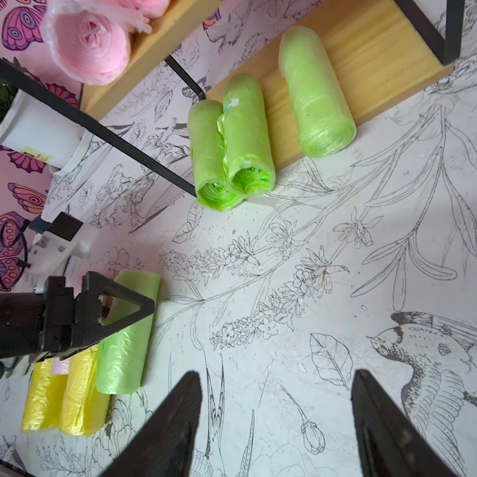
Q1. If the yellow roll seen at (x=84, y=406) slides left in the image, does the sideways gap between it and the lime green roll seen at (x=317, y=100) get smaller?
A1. no

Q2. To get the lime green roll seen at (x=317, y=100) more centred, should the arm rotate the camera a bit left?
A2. no

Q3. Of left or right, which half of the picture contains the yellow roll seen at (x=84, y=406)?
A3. left

